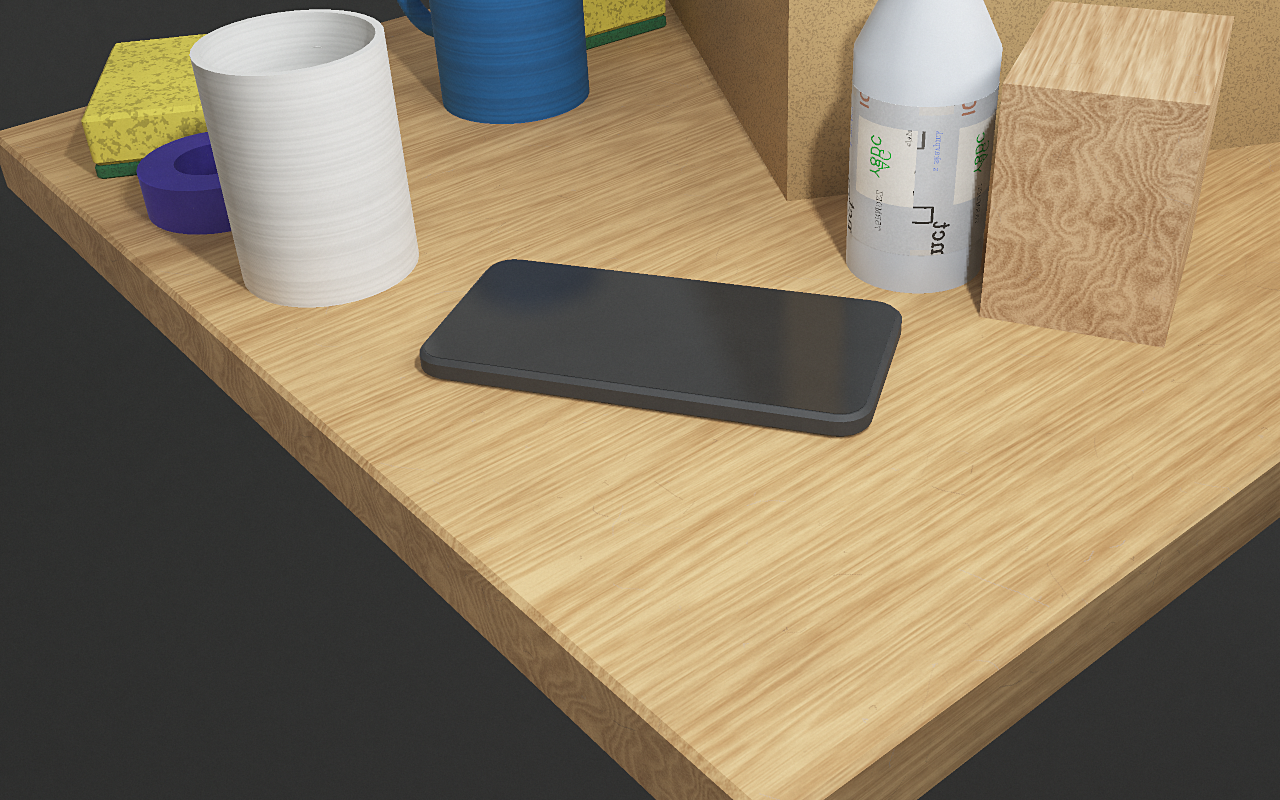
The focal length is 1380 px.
| the phone at (x=671, y=345)–the mug at (x=308, y=155) distance (m) | 0.139 |
| the spot at pixel (x=1275, y=561) observed depth (m) | 1.634 |
| the phone at (x=671, y=345) vs the spot at pixel (x=222, y=20) farther | spot at pixel (x=222, y=20) |
| the block at (x=1102, y=169)–the spot at pixel (x=145, y=414) distance (m) | 1.814 |
| distance from camera to the block at (x=1102, y=169) (m) | 0.425 |
| less depth (the spot at pixel (x=287, y=0) vs the mug at (x=308, y=155)) | mug at (x=308, y=155) |
| farthest of the spot at pixel (x=145, y=414) and the spot at pixel (x=487, y=375) | spot at pixel (x=145, y=414) |
| the spot at pixel (x=1125, y=42) camera depth (m) | 0.447 |
